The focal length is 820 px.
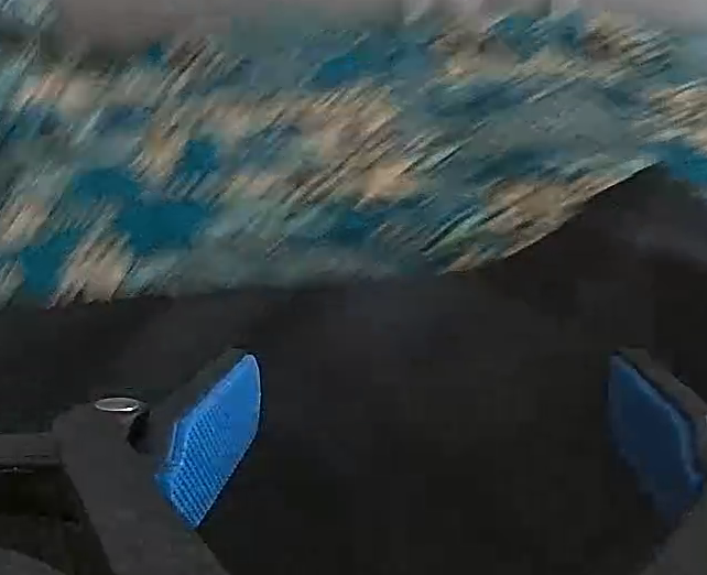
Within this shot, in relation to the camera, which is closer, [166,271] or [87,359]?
[87,359]

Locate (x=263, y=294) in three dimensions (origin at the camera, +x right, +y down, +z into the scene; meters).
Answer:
(-0.024, 0.002, 0.223)

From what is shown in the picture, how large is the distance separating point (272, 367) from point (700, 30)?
13.72 inches

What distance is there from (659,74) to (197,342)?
11.62 inches

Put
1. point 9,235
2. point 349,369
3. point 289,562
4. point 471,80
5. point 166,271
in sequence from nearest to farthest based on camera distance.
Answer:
1. point 289,562
2. point 349,369
3. point 166,271
4. point 9,235
5. point 471,80

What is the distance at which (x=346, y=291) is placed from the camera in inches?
8.71

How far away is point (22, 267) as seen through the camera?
27.6 cm

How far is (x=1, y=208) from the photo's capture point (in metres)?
0.31

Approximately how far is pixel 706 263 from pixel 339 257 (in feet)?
0.38

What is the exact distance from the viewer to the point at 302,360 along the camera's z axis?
0.661ft

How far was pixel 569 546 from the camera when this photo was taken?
15.7 cm

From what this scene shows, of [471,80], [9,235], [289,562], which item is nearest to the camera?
[289,562]

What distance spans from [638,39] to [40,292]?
0.33m

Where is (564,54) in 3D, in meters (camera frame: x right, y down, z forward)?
(0.112, -0.123, 0.415)

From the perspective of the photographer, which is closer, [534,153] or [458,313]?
[458,313]

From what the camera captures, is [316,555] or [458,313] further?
[458,313]

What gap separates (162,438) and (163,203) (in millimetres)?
215

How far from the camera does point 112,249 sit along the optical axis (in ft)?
0.92

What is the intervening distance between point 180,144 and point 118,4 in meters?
0.16

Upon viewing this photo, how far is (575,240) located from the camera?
8.89 inches

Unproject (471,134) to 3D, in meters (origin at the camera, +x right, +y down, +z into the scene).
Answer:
(0.048, -0.062, 0.327)

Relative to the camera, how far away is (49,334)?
0.695ft

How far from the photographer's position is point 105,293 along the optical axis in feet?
0.84
